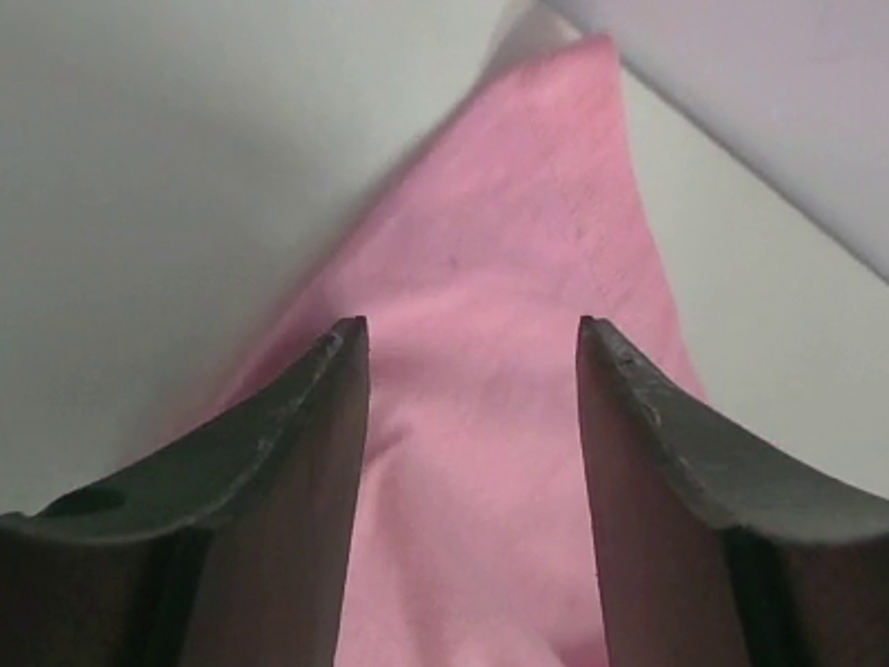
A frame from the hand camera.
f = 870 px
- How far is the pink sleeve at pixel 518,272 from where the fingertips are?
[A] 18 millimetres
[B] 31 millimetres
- B
